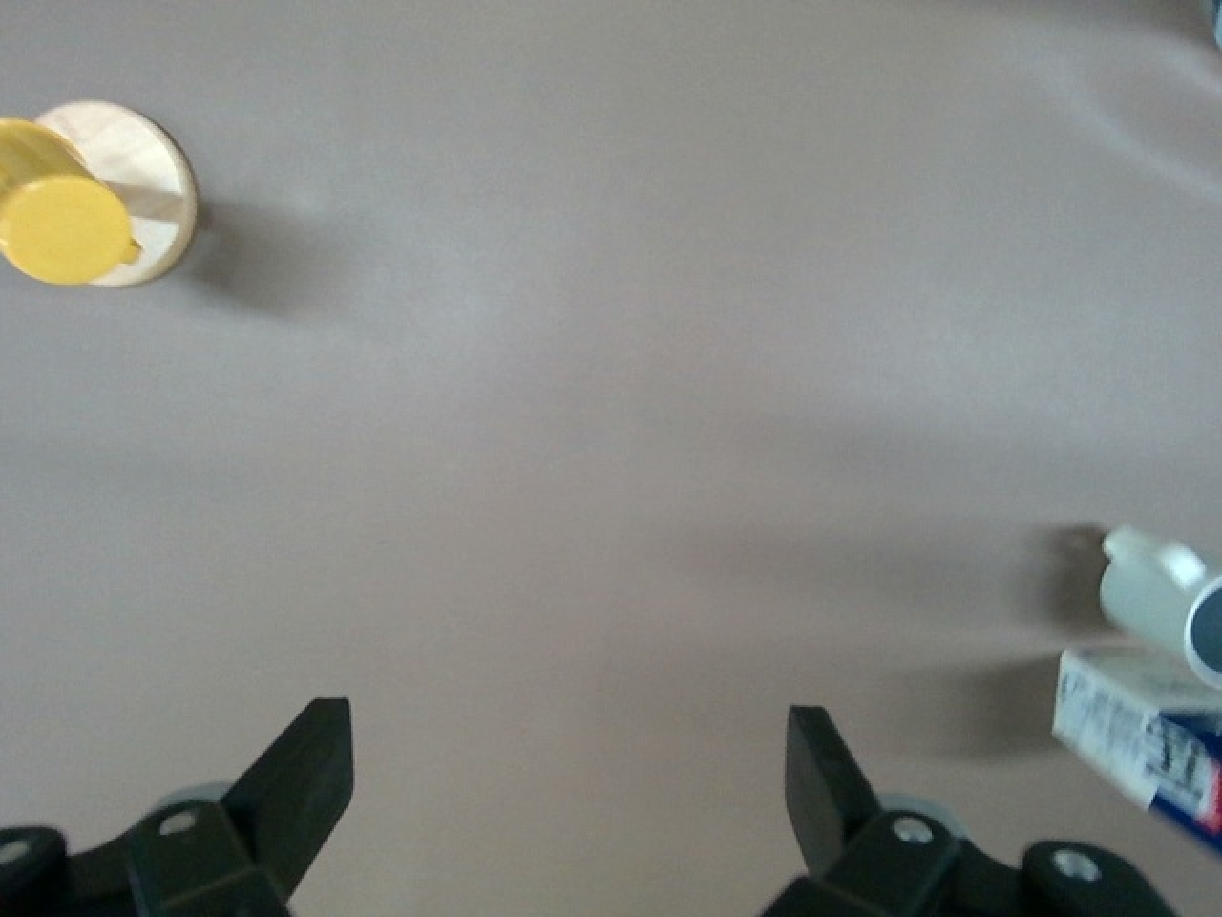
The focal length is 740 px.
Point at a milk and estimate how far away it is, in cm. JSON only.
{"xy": [1142, 734], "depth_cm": 51.9}
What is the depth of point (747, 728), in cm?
62.0
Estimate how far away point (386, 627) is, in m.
0.605
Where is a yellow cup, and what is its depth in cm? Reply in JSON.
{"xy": [58, 228], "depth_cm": 41.3}
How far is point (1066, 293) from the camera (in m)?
0.567
